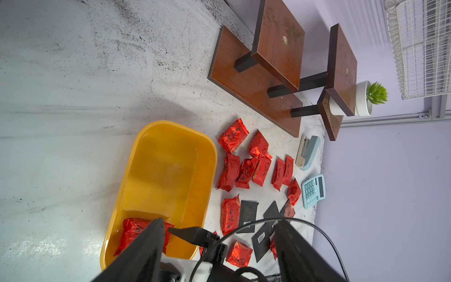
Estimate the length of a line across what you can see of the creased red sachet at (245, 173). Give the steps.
Real size ≈ 8.5 cm
Endpoints: (241, 187), (251, 158)
Size in the image = √((251 - 241)² + (187 - 158)²) = 31 px
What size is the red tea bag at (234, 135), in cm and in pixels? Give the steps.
Real size ≈ 8.8 cm
Endpoints: (222, 147), (245, 126)
Size in the image = √((245 - 222)² + (147 - 126)²) = 31 px
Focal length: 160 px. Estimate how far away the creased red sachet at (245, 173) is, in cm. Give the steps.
Distance = focal length × real size / size in the image = 160 × 8.5 / 31 = 43.9 cm
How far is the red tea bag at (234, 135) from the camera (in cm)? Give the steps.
Distance = focal length × real size / size in the image = 160 × 8.8 / 31 = 45.4 cm
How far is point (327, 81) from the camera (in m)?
0.34
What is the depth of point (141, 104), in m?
0.32
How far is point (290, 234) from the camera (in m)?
0.08
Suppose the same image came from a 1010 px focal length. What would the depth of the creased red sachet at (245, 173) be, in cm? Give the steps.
Distance = focal length × real size / size in the image = 1010 × 8.5 / 31 = 276.9 cm
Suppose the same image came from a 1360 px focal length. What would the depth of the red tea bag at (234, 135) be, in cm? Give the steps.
Distance = focal length × real size / size in the image = 1360 × 8.8 / 31 = 386.1 cm
